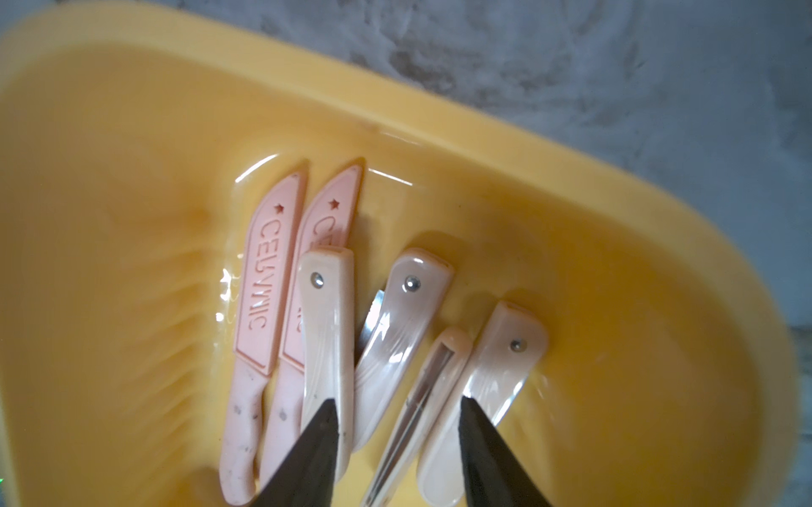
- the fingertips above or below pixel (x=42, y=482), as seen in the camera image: Above.
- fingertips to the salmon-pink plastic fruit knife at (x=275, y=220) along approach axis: 4.0 cm.
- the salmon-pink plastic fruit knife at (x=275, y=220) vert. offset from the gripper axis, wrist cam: 4.9 cm up.
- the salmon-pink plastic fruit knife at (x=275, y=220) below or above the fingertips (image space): Above.
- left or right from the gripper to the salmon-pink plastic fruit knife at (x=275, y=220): Left.
